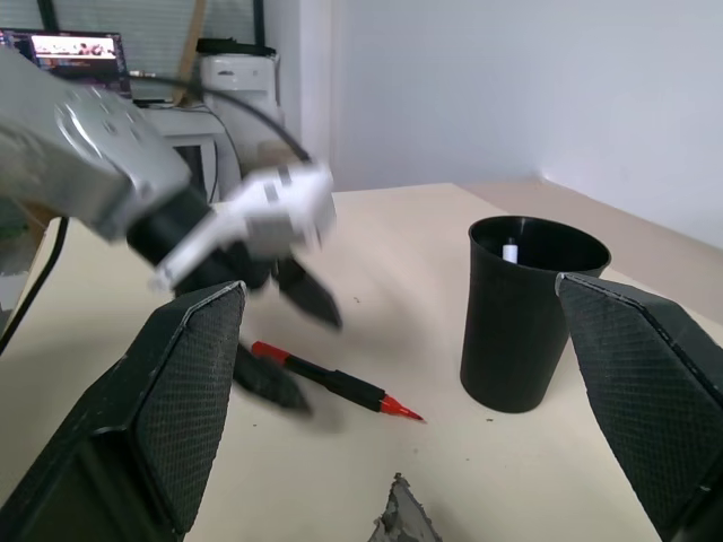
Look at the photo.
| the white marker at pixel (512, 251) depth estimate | 0.31 meters. |
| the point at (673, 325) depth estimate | 0.07 meters. |
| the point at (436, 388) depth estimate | 0.32 meters. |
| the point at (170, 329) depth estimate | 0.07 meters. |
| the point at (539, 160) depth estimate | 0.77 meters. |
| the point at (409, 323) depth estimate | 0.39 meters. |
